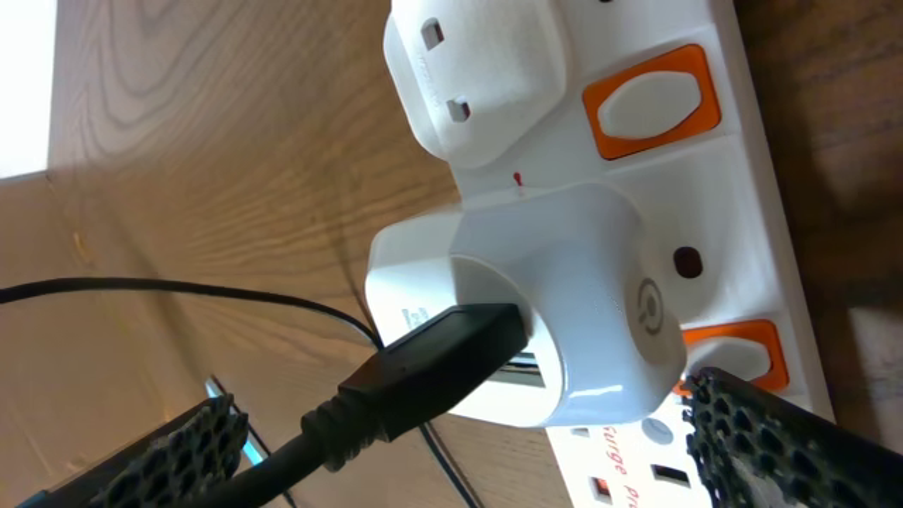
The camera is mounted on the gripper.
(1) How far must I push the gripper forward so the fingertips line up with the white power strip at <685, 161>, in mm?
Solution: 14
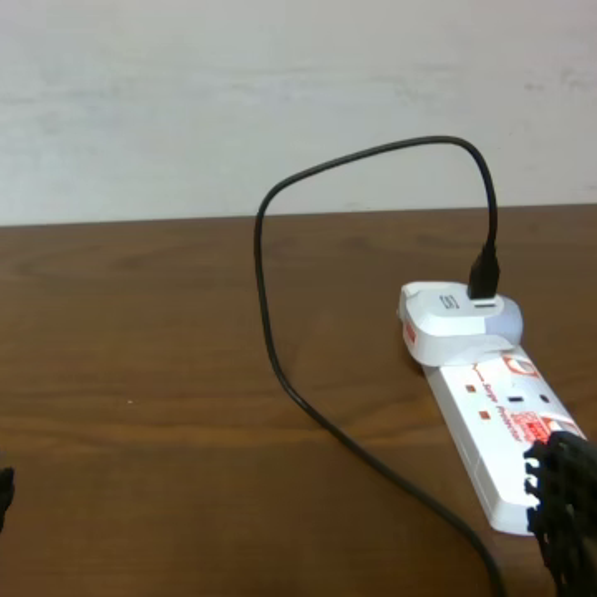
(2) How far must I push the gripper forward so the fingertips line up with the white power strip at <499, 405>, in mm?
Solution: 174
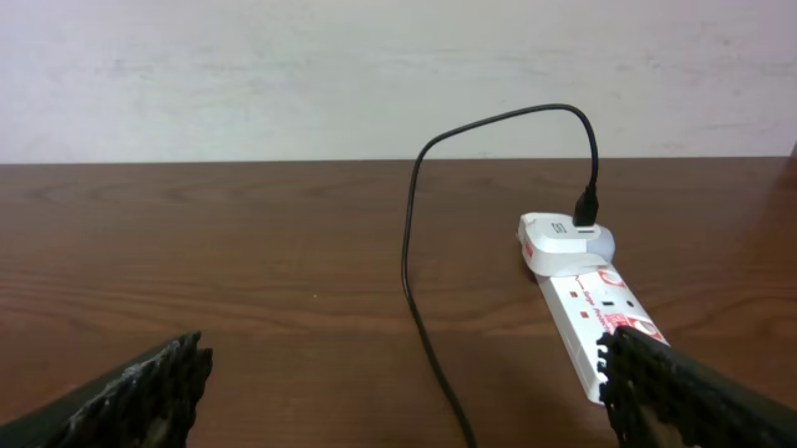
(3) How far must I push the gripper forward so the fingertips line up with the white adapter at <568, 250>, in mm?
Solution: 212
